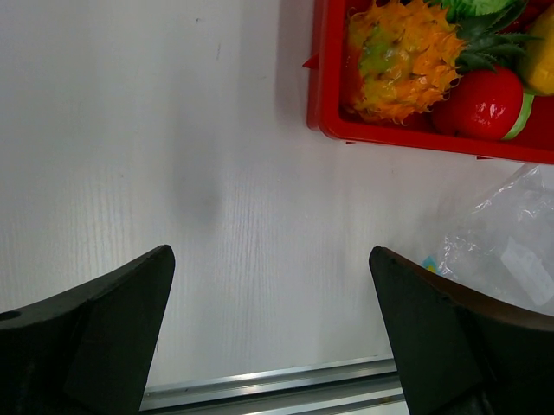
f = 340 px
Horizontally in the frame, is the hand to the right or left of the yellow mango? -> left
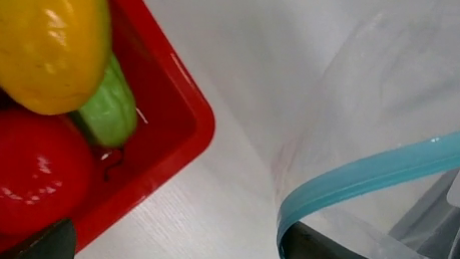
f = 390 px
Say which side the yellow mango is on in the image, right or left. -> left
